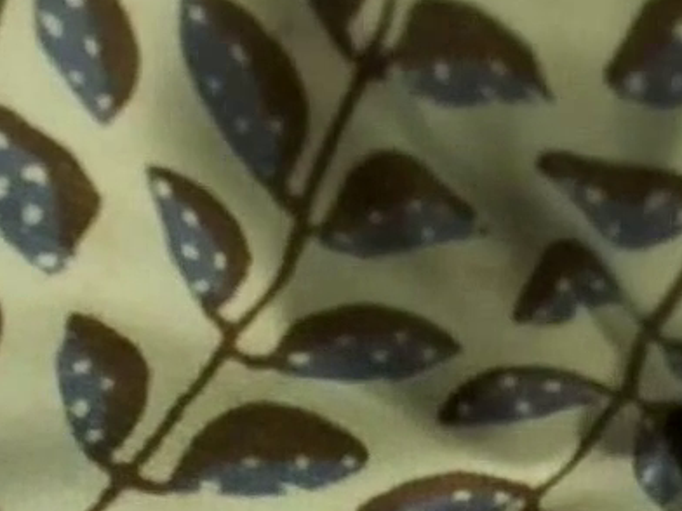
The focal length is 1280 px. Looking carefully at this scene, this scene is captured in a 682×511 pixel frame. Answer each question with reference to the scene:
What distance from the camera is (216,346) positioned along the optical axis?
0.184m

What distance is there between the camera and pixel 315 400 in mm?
182

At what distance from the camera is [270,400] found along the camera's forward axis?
0.183m

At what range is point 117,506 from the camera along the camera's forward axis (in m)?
0.187

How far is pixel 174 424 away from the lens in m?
0.185

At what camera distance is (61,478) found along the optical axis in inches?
7.46
